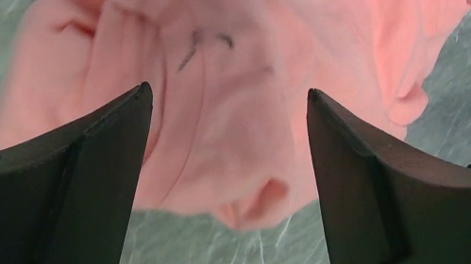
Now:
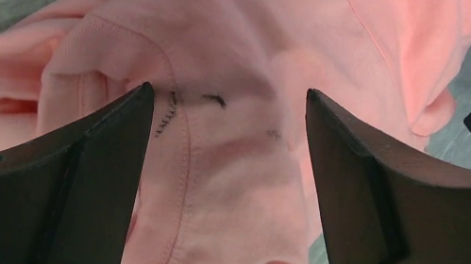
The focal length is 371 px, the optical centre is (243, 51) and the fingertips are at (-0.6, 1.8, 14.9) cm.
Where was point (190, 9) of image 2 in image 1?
out of view
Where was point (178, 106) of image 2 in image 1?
[197, 46]
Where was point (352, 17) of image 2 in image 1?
[332, 3]
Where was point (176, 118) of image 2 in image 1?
[195, 56]
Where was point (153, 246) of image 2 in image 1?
[170, 158]
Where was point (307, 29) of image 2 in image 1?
[296, 5]
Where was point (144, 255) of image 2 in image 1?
[162, 167]
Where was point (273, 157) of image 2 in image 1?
[268, 89]
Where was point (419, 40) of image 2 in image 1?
[388, 29]
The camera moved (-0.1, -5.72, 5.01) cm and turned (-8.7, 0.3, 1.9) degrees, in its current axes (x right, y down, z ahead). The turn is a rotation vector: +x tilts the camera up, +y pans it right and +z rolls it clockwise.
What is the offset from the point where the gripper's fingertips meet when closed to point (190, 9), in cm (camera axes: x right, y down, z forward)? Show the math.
In image 1: out of view, so can't triangulate
Depth by eye: about 14.8 cm
Right of the camera = (x - centre x) * depth / focal length = (190 - 243) * 14.8 / 371 = -2.1 cm
Down from the camera = (y - centre y) * depth / focal length = (9 - 51) * 14.8 / 371 = -1.7 cm
From the fingertips = (right, down, depth) - fingertips = (-2.1, -1.7, 14.8) - (-0.6, 1.8, 14.9) = (-1.5, -3.5, -0.1) cm
Between the fingers? no
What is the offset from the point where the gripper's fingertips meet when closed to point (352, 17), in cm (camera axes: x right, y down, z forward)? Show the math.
In image 1: (332, 3)
Lens distortion: small
Without the rotation = (332, 3) rotated by (8.7, -0.3, -1.9) degrees = (330, -59)
Parallax in y = -59 - 17 = -76 px
Pixels from centre = -59 - 51 = -110 px
Depth = (focal length * move down - pixels from centre * move ahead) / parallax = (371 * (-5.72) - (-110) * 5.01) / (-76) = (-2122.12 - (-551.1)) / (-76) = -1571.02 / (-76) = 20.7 cm
Right of the camera = (x - centre x) * depth / focal length = (352 - 243) * 20.7 / 371 = 6.1 cm
Down from the camera = (y - centre y) * depth / focal length = (17 - 51) * 20.7 / 371 = -1.9 cm
From the fingertips = (right, down, depth) - fingertips = (6.1, -1.9, 20.7) - (-0.6, 1.8, 14.9) = (6.7, -3.7, 5.8) cm
Between the fingers? no
